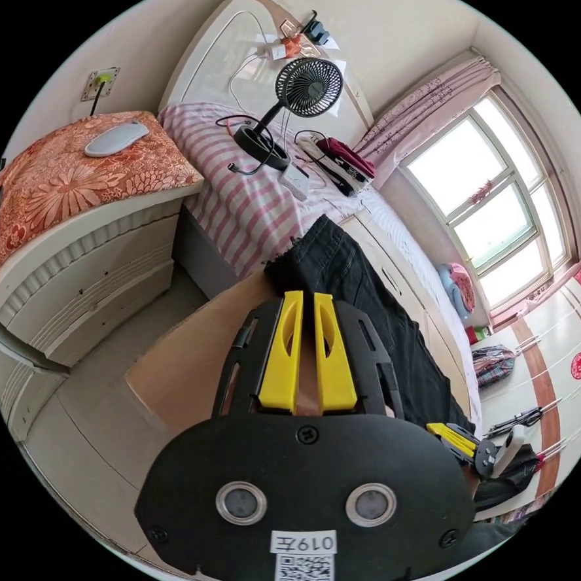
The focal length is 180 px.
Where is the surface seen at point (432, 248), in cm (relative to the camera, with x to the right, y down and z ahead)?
(261.2, -78.6, 274.5)

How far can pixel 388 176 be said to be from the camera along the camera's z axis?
2.567 metres

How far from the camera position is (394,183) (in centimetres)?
258.3

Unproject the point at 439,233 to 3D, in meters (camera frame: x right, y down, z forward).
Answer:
(2.691, -1.061, 2.583)

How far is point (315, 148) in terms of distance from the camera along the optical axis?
1070 mm

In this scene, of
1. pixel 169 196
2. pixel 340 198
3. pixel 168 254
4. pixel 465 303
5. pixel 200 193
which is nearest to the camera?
pixel 169 196

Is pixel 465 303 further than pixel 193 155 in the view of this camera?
Yes

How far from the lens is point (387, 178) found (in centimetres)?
252.7

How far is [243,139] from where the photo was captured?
55.4 centimetres

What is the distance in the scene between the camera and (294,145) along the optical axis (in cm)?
103.7

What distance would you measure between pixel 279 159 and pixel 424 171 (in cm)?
346.4

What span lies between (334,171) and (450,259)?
3119 millimetres

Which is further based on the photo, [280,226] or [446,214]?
[446,214]

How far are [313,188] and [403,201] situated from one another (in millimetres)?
2814

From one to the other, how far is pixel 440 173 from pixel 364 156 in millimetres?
1530

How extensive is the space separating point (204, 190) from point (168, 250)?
299 mm

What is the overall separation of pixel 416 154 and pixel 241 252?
12.280ft

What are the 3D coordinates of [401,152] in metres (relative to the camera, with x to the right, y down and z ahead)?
(1.745, -2.231, 2.130)

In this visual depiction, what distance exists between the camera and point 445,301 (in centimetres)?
181.1

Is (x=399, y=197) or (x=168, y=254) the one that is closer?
(x=168, y=254)

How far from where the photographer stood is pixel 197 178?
0.447 m

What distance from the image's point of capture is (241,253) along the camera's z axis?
53.9cm

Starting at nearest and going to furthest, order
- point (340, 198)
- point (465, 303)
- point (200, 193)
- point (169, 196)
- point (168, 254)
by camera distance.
point (169, 196)
point (200, 193)
point (168, 254)
point (340, 198)
point (465, 303)
